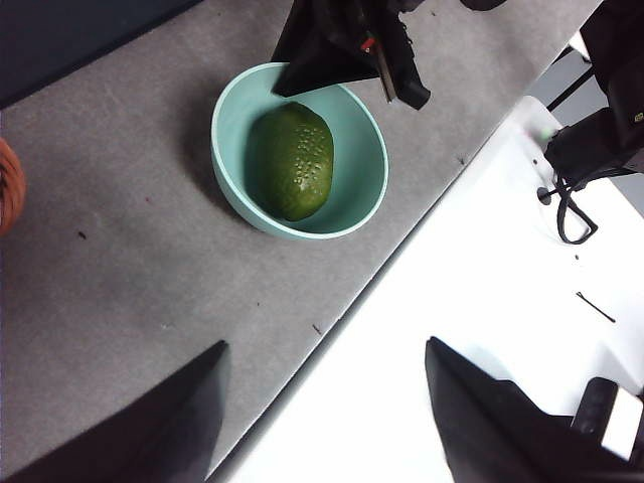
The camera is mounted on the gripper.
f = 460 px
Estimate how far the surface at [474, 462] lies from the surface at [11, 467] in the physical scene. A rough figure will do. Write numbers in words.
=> twenty-four centimetres
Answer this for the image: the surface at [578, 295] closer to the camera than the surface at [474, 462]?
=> no
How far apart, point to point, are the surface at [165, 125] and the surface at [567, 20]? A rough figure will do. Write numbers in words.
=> fifty-two centimetres
